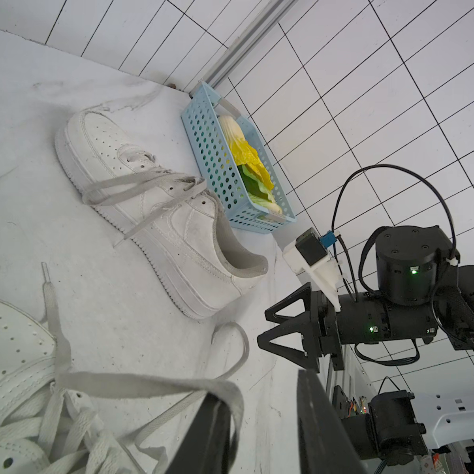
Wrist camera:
1. Getting the blue basket at (247, 216) to the shoe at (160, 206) means moving it which way on screen, right or left?
left
2. Quick one: is the blue basket at (247, 216) closer to the lens than the shoe, or farther?
farther
